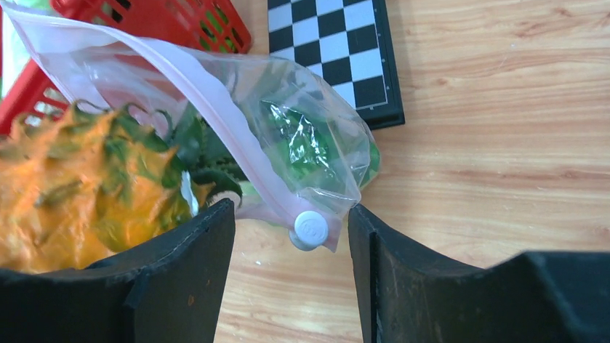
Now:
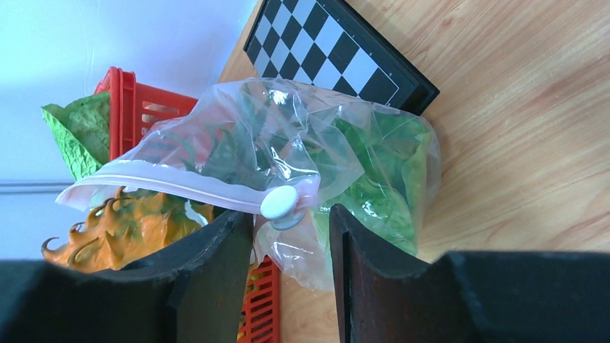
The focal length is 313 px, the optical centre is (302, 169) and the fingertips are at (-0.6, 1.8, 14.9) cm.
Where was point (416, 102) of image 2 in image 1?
[385, 119]
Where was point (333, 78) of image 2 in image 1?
[340, 52]
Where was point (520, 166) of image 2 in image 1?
[419, 205]
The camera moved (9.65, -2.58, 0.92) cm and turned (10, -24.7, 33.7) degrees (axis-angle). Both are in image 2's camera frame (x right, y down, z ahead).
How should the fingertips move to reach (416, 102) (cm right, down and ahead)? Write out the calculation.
Match in image 1: (385, 119)
Lens distortion: small
Without the rotation = (385, 119) rotated by (-10, 24.7, -33.7) degrees = (508, 79)
Disparity in x = 508 − 416 = 92 px
Pixels from centre = 508 − 302 = 206 px
Depth = (focal length × move right − pixels from centre × move ahead) ÷ disparity = (313 × 9.65 − 206 × 0.92) ÷ 92 = (3020.45 − 189.52) ÷ 92 = 2830.93 ÷ 92 = 30.8 cm
Right of the camera = (x − centre x) × depth ÷ focal length = (416 − 302) × 30.8 ÷ 313 = 11.2 cm
Down from the camera = (y − centre y) × depth ÷ focal length = (102 − 169) × 30.8 ÷ 313 = -6.6 cm
Offset = (right, down, depth) − fingertips = (11.2, -6.6, 30.8) − (-0.6, 1.8, 14.9) = (11.8, -8.4, 15.9) cm
Would closing now pinch that exact spot? no
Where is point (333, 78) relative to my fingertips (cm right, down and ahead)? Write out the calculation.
Match in image 1: (340, 52)
Lens distortion: small
Without the rotation = (340, 52) rotated by (-10, 24.7, -33.7) degrees = (415, 59)
Disparity in x = 415 − 333 = 82 px
Pixels from centre = 415 − 302 = 113 px
Depth = (focal length × move right − pixels from centre × move ahead) ÷ disparity = (313 × 9.65 − 113 × 0.92) ÷ 82 = (3020.45 − 103.96) ÷ 82 = 2916.49 ÷ 82 = 35.6 cm
Right of the camera = (x − centre x) × depth ÷ focal length = (333 − 302) × 35.6 ÷ 313 = 3.5 cm
Down from the camera = (y − centre y) × depth ÷ focal length = (78 − 169) × 35.6 ÷ 313 = -10.4 cm
Offset = (right, down, depth) − fingertips = (3.5, -10.4, 35.6) − (-0.6, 1.8, 14.9) = (4.1, -12.2, 20.7) cm
Would closing now pinch that exact spot? no
